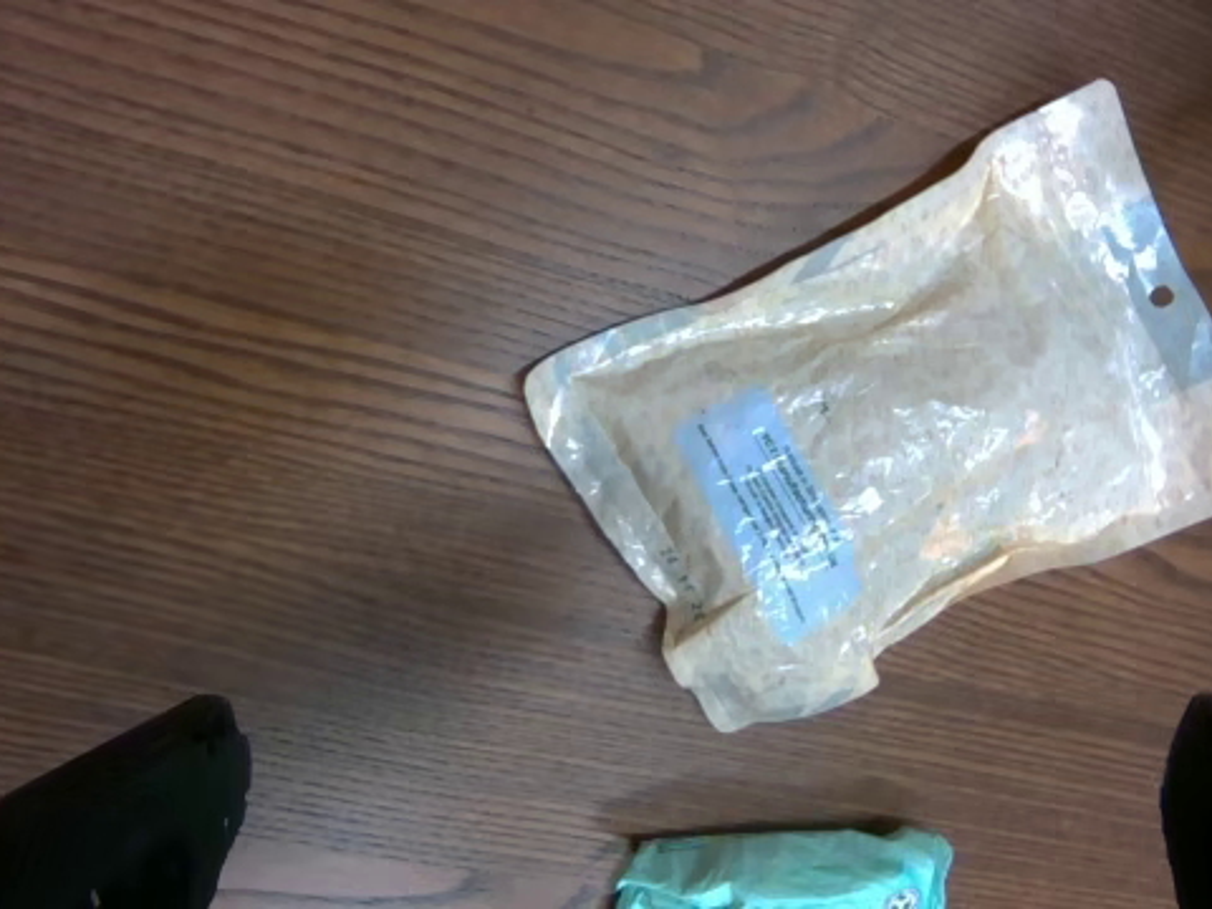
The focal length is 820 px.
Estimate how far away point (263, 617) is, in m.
0.252
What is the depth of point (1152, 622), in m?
0.325
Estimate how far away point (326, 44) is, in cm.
24.7
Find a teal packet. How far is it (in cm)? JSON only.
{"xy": [839, 869], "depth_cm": 27.6}
